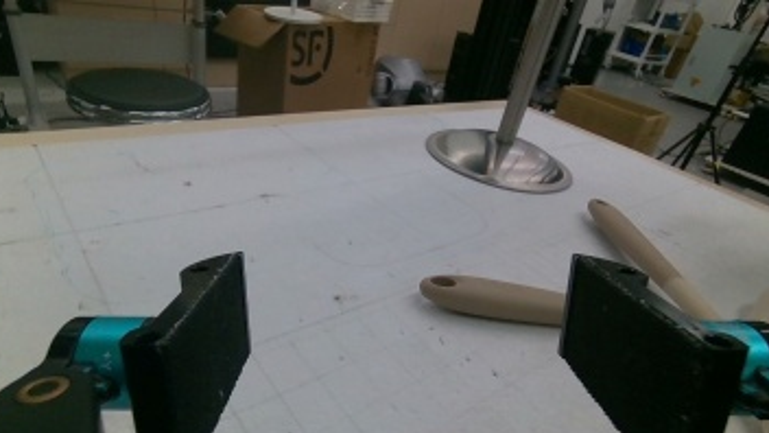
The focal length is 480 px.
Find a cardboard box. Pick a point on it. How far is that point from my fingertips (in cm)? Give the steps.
Where the fingertips would meet: at (400, 293), depth ≈ 11.4 cm
Cardboard box: at (619, 119), depth ≈ 195.6 cm
Forward = object depth - fingertip depth = 195.6 - 11.4 = 184.2 cm
Right of the fingertips ≈ 106.4 cm
Down from the fingertips ≈ -60.1 cm
Total distance = √(forward² + right² + down²) = √(184.2² + 106.4² + (-60.1)²) = 221.0 cm
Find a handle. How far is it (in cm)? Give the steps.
Pixel: (483, 298)
Opposite edges: (488, 315), (494, 281)
Size in pixels = √((494 - 488)² + (315 - 281)²) = 35 px
Physical size ≈ 1.9 cm
Depth = focal length · physical size / size in pixels = 480 · 1.9 / 35 = 26.1 cm
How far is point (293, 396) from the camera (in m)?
0.202
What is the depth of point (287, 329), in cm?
23.4
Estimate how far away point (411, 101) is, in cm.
247.7
